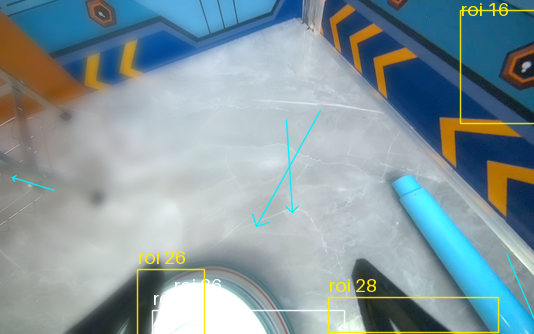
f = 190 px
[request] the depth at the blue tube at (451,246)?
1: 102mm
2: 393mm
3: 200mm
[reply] 3
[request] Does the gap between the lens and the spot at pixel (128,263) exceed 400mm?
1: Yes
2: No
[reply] 2
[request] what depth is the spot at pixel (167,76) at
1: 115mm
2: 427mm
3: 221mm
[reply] 2
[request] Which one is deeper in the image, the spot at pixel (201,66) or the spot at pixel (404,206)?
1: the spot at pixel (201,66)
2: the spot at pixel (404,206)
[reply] 1
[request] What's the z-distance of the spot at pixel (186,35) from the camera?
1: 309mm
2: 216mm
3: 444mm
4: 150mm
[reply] 3
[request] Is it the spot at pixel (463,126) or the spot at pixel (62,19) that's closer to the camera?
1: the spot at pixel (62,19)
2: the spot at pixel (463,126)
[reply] 2
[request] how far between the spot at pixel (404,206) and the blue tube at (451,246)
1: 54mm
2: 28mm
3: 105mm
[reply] 1
